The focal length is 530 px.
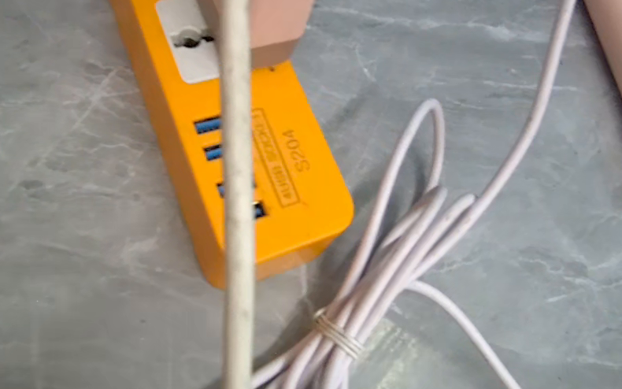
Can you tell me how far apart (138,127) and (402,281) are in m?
0.11

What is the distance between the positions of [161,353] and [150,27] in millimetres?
104

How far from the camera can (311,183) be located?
178mm

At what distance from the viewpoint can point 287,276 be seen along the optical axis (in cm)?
19.7

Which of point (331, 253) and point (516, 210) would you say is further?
point (516, 210)

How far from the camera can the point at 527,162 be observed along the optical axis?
0.25m

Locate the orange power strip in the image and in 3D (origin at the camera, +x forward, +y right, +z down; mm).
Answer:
[286, 164], at (177, -9, -10)

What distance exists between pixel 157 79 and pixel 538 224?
0.17 m

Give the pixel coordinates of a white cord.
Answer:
(234, 198)

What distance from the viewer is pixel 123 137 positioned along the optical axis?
0.632 ft

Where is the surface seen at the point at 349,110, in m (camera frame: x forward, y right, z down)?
(0.232, 0.015, -0.035)

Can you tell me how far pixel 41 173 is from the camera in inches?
6.99

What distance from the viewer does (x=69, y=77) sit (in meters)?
0.19

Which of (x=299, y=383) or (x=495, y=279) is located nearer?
(x=299, y=383)

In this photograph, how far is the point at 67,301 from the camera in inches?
6.58

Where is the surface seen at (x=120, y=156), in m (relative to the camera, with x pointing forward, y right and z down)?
(0.190, -0.072, -0.014)

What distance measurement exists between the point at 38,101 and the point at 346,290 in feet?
0.43

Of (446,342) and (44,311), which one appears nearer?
(44,311)

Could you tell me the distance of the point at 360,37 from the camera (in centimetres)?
24.9
